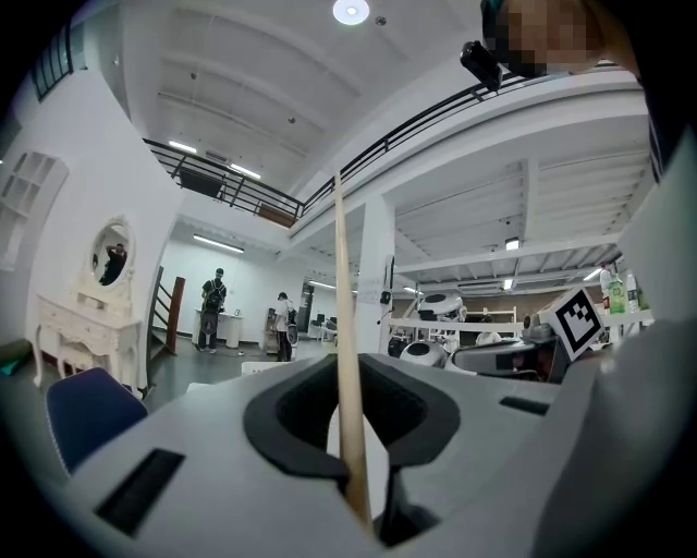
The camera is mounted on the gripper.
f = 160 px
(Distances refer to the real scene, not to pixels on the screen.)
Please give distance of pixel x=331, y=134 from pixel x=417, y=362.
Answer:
Approximately 539 cm.
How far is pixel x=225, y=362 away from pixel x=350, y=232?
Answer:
Approximately 333 cm.
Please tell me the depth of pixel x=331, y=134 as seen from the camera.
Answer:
Approximately 372 cm.
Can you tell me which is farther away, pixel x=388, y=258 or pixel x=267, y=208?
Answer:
Pixel x=267, y=208.
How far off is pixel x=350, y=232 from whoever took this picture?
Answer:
Approximately 296 cm.
